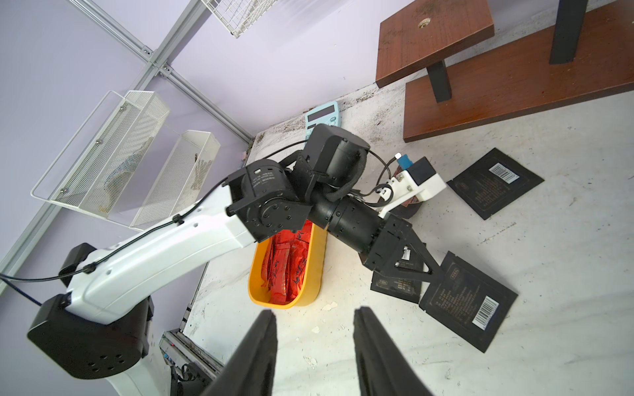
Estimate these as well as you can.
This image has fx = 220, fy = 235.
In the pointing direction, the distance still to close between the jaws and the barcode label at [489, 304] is thirteen centimetres.
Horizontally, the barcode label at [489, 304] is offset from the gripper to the right.
